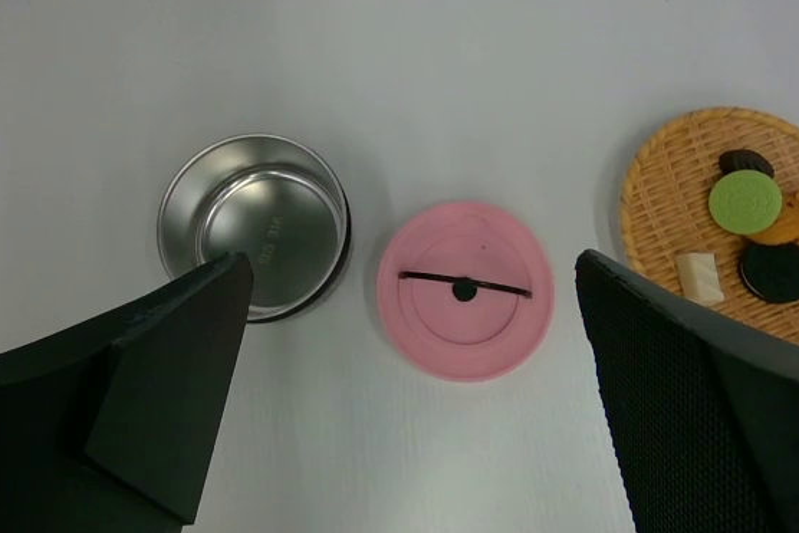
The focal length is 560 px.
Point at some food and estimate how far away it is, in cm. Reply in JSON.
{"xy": [745, 200], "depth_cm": 38.9}
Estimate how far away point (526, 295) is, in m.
0.381
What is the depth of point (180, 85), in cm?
44.5
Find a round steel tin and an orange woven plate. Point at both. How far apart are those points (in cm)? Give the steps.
Round steel tin: pixel (252, 224), depth: about 40.0 cm
Orange woven plate: pixel (657, 186), depth: about 40.6 cm
Gap in the image plane: about 29.4 cm
Depth gap = 40.6 - 40.0 = 0.6 cm
Straight-line distance = sqrt(gap in the image plane^2 + depth gap^2) = sqrt(29.4^2 + 0.6^2) = 29.4 cm
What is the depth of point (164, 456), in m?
0.100
